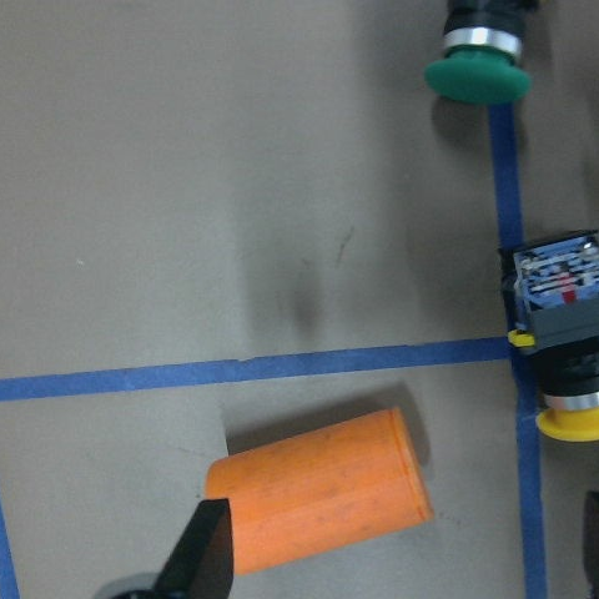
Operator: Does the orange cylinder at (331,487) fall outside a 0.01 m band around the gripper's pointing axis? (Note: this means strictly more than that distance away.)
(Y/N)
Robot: Y
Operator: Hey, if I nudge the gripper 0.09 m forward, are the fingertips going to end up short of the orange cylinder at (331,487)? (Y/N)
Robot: N
